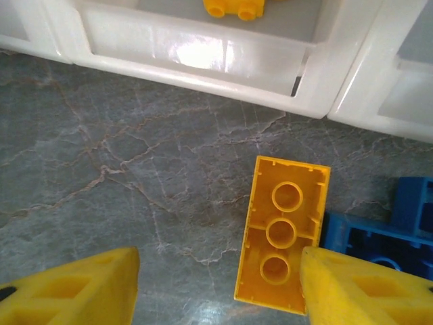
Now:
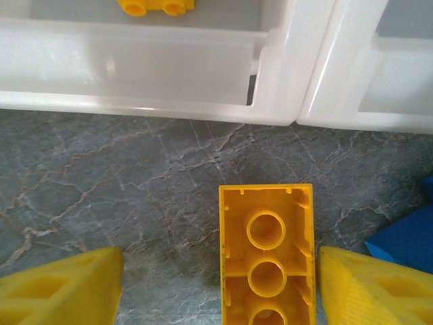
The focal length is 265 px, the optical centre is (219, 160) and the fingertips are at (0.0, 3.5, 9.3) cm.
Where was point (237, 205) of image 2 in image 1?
[268, 174]
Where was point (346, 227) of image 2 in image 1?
[355, 214]
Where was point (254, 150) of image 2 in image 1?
[289, 138]
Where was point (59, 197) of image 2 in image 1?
[130, 147]
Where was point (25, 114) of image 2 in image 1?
[117, 79]
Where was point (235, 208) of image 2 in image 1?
[266, 177]
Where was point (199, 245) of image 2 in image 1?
[230, 205]
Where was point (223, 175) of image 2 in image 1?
[260, 152]
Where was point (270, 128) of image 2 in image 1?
[306, 122]
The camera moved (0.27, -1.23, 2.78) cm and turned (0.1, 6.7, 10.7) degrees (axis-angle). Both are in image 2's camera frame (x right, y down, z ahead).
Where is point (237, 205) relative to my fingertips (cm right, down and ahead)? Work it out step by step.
Same point in image 1: (268, 174)
Lens distortion: small
With the camera's turn undone = (268, 174) rotated by (-0.1, -6.7, -10.7) degrees = (238, 168)
Disparity in y = 168 - 205 = -37 px
Pixels from centre = 168 - 160 = 8 px
Depth = (focal length · move down - pixels from centre · move ahead) / disparity = (265 · (-1.23) - 8 · 2.78) / (-37) = (-325.95 - 22.24) / (-37) = -348.19 / (-37) = 9.4 cm
Right of the camera = (x - centre x) · depth / focal length = (237 - 219) · 9.4 / 265 = 0.6 cm
Down from the camera = (y - centre y) · depth / focal length = (205 - 160) · 9.4 / 265 = 1.6 cm
Offset = (right, down, depth) - fingertips = (0.6, 1.6, 9.4) - (0.0, 3.5, 9.3) = (0.6, -1.9, 0.1) cm
Between the fingers? maybe
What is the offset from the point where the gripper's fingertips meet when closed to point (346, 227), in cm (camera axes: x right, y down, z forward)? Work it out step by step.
Same point in image 1: (355, 214)
Lens distortion: small
With the camera's turn undone = (355, 214) rotated by (-0.1, -6.7, -10.7) degrees = (325, 190)
Disparity in y = 190 - 227 = -37 px
Pixels from centre = 190 - 160 = 30 px
Depth = (focal length · move down - pixels from centre · move ahead) / disparity = (265 · (-1.23) - 30 · 2.78) / (-37) = (-325.95 - 83.4) / (-37) = -409.35 / (-37) = 11.1 cm
Right of the camera = (x - centre x) · depth / focal length = (346 - 219) · 11.1 / 265 = 5.3 cm
Down from the camera = (y - centre y) · depth / focal length = (227 - 160) · 11.1 / 265 = 2.8 cm
Offset = (right, down, depth) - fingertips = (5.3, 2.8, 11.1) - (0.0, 3.5, 9.3) = (5.3, -0.7, 1.8) cm
Between the fingers? no
